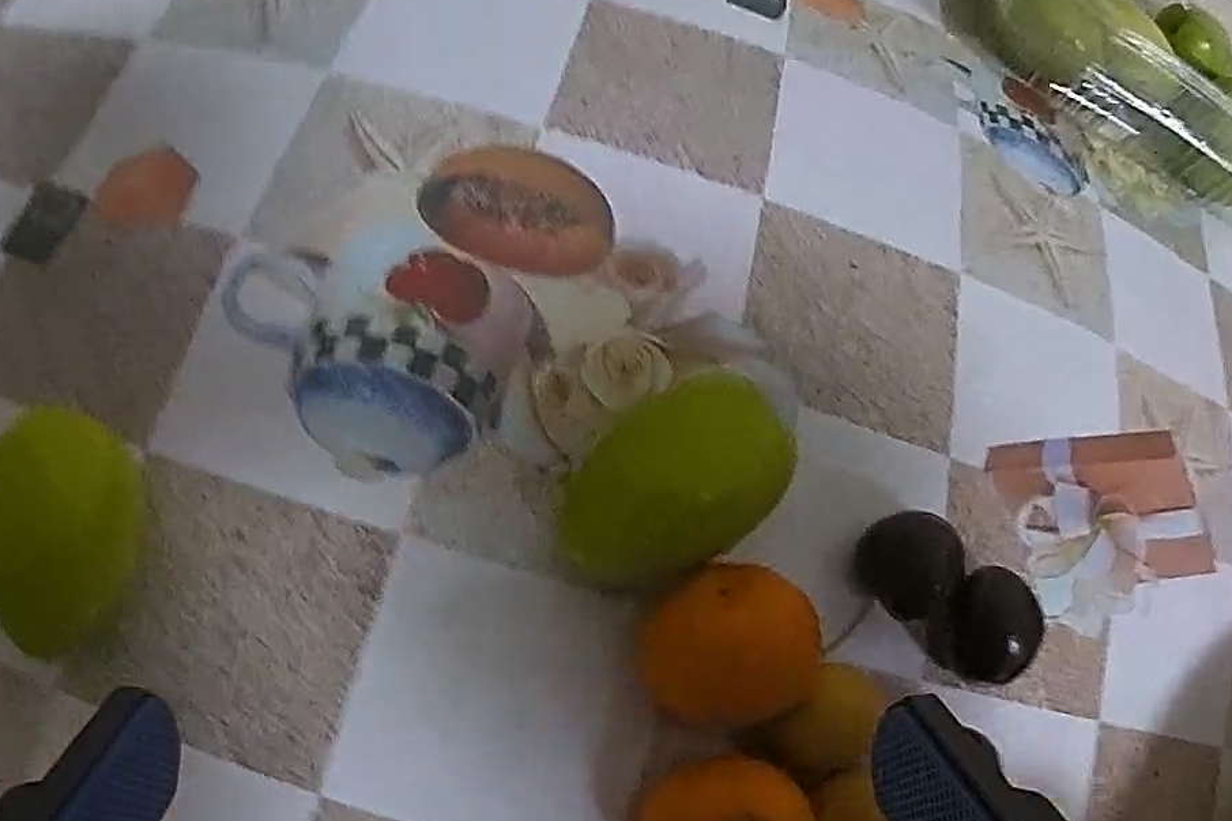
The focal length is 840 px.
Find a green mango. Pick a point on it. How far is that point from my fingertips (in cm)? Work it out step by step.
Where the fingertips would meet: pixel (516, 666), depth ~ 13.1 cm
Green mango: pixel (675, 475), depth ~ 16.5 cm
Forward = object depth - fingertip depth = 16.5 - 13.1 = 3.4 cm
Right of the fingertips ~ 3.2 cm
Down from the fingertips ~ -2.9 cm
Distance = sqrt(forward**2 + right**2 + down**2) = sqrt(3.4**2 + 3.2**2 + (-2.9)**2) = 5.5 cm
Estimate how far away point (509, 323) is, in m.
0.21
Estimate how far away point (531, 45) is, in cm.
23.8
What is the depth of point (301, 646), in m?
0.18
